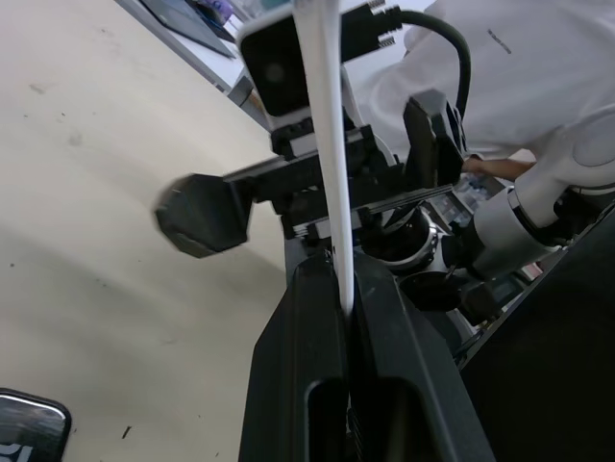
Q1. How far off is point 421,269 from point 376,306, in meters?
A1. 0.271m.

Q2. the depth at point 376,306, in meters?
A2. 0.067m.

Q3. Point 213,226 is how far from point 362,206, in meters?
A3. 0.066m.

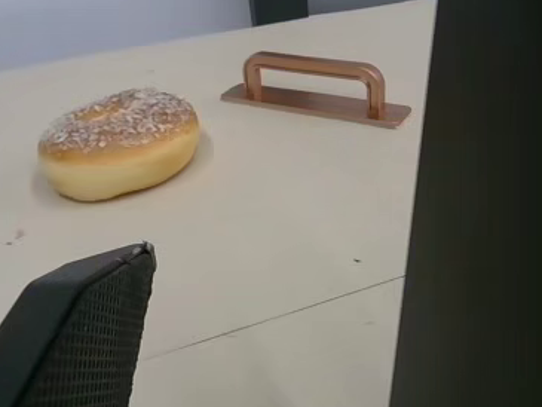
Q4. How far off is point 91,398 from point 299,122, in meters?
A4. 0.327m.

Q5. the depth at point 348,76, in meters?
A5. 0.377m.

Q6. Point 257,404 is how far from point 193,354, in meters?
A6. 0.036m.

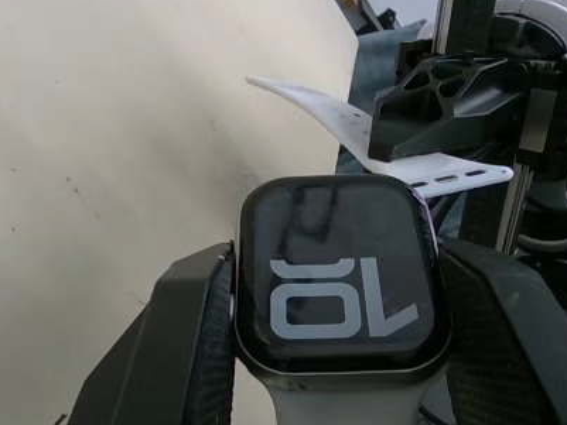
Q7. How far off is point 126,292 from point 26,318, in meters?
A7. 0.039m.

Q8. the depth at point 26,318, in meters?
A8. 0.153m.

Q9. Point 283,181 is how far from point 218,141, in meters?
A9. 0.176m.

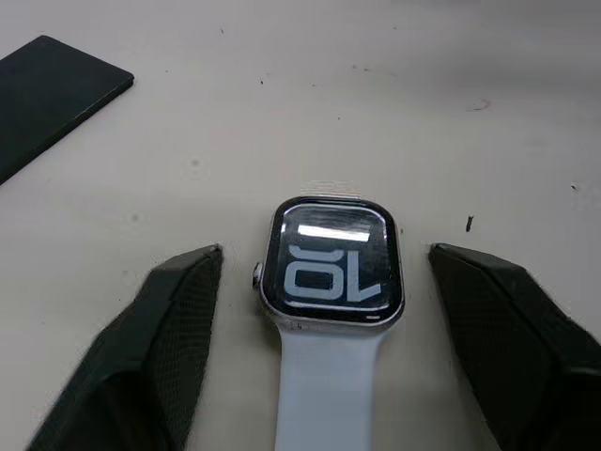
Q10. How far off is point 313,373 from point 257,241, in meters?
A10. 0.041m.

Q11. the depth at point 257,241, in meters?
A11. 0.110m.

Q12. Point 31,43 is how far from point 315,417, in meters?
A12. 0.197m.

